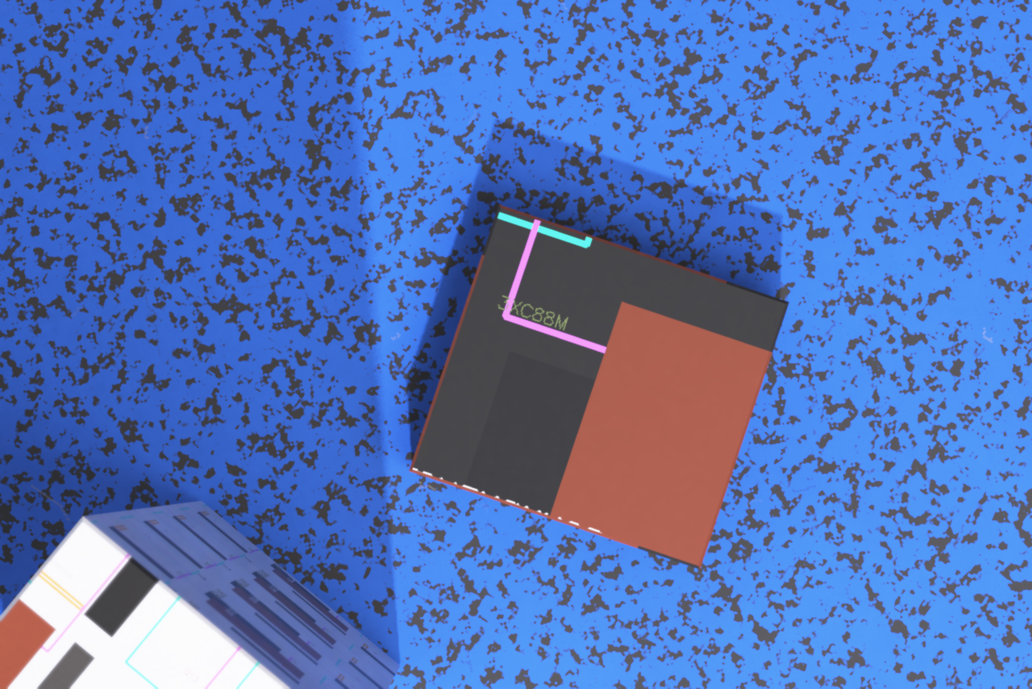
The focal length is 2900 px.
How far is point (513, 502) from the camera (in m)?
0.76
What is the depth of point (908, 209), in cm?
78.6
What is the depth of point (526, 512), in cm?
78.3
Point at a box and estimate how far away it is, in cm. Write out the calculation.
Pixel: (599, 386)
Edge pixels: (454, 338), (744, 435)
Size in the image = sqrt((744 - 454)^2 + (435 - 338)^2) = 306 px
Actual size ≈ 8.0 cm
Depth = focal length * actual size / size in the image = 2900 * 8.0 / 306 = 75.8 cm
